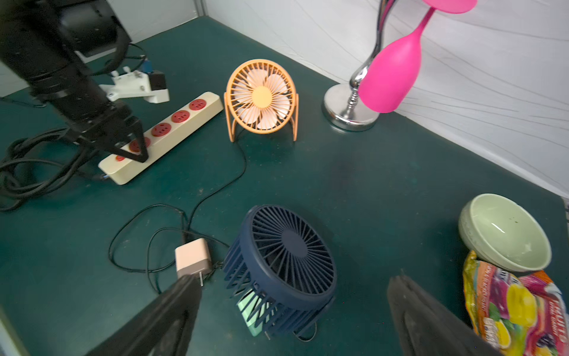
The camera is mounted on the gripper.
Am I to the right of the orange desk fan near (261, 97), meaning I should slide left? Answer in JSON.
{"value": true}
